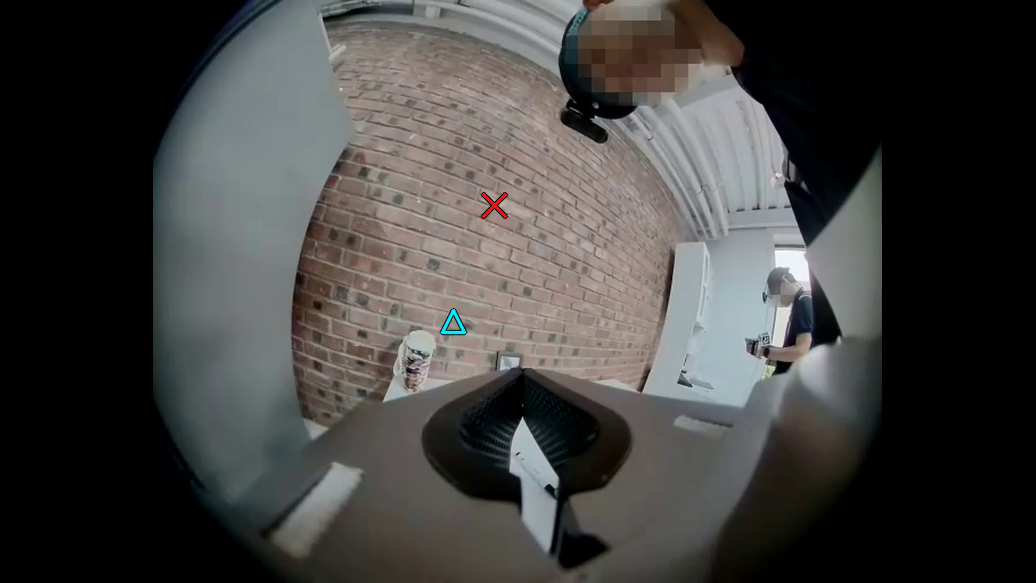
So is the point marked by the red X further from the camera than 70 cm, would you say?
No
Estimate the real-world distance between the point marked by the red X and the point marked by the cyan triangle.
42.7 cm
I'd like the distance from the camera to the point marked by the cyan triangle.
55.2 cm
